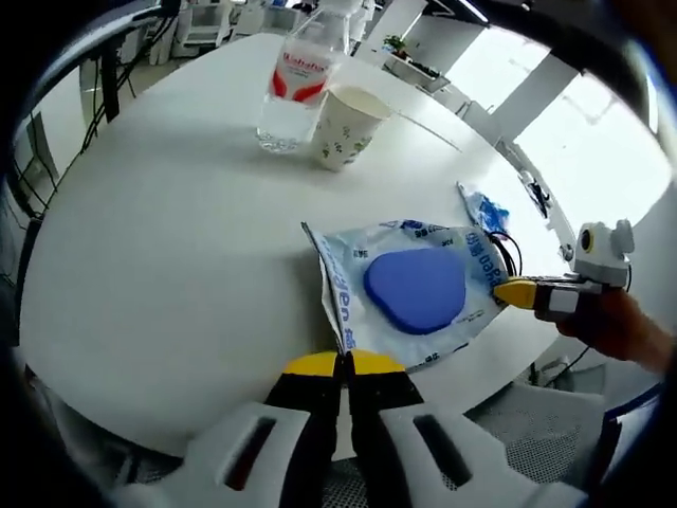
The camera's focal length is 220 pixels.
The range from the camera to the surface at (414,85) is 2463 millimeters.
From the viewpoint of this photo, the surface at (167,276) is 116 millimeters away.
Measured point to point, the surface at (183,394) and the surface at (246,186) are 169 millimeters apart.
